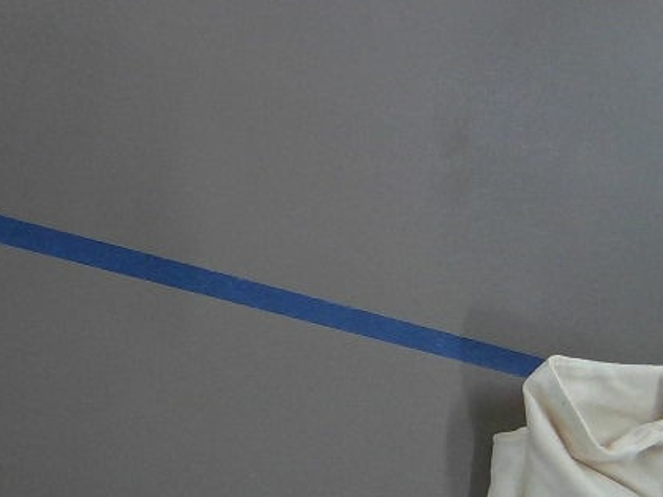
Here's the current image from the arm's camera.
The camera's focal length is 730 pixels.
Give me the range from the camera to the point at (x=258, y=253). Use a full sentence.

The range from the camera to the point at (x=258, y=253) is 28.8 centimetres.

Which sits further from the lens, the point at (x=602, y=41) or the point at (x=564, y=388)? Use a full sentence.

Depth comparison of the point at (x=564, y=388) and the point at (x=602, y=41): the farther is the point at (x=602, y=41).

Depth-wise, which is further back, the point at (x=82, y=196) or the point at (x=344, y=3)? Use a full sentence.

Seen from the camera, of the point at (x=82, y=196) and the point at (x=344, y=3) the further one is the point at (x=344, y=3).

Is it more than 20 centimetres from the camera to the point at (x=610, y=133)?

yes

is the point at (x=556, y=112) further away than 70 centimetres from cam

no

